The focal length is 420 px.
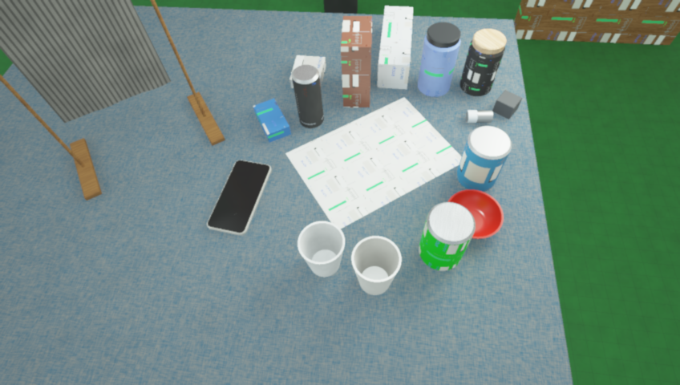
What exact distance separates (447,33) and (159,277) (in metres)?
0.703

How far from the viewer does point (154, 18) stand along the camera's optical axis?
3.723 feet

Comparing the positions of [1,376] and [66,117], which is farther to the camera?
[66,117]

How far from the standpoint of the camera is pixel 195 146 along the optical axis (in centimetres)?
88.4

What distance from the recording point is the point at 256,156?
2.834ft

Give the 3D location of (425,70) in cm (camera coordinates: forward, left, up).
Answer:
(88.1, -18.0, 25.7)

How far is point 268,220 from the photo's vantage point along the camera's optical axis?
780 mm

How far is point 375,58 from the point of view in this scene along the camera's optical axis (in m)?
1.010

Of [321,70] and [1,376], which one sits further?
[321,70]

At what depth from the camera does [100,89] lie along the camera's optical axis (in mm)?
740

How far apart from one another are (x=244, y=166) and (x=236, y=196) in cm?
7.2

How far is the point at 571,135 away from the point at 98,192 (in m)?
1.875

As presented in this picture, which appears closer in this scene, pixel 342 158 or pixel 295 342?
pixel 295 342

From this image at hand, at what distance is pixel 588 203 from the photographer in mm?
1700

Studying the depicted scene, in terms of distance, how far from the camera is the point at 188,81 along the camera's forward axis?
828 millimetres

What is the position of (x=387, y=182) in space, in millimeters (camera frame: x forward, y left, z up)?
(815, -93, 20)

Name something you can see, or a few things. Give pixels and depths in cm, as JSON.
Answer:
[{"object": "can", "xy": [483, 158], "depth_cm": 70.8}, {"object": "box", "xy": [356, 60], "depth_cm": 81.7}, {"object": "cup", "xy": [321, 247], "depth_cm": 73.3}]

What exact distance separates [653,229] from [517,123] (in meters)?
1.160
